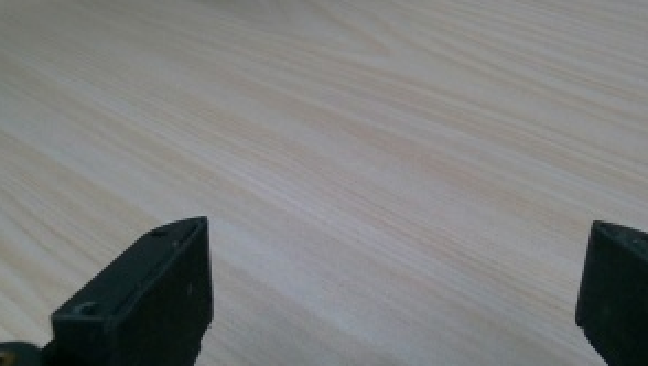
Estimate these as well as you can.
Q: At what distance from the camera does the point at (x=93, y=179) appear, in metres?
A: 0.185
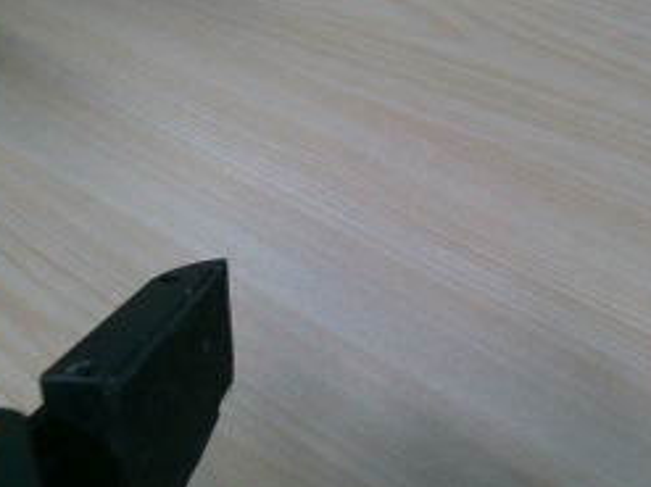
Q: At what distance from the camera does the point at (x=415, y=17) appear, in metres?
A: 0.225
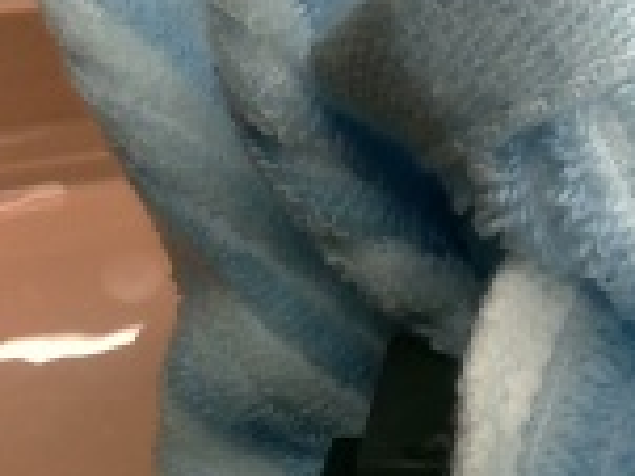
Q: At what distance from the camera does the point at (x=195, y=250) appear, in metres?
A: 0.103
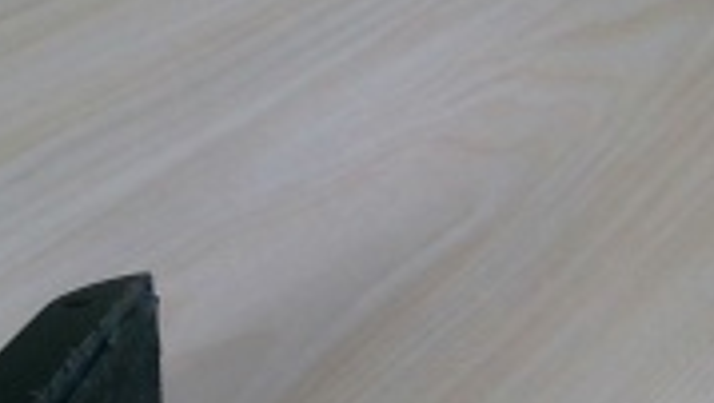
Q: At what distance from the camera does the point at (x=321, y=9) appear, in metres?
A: 0.274
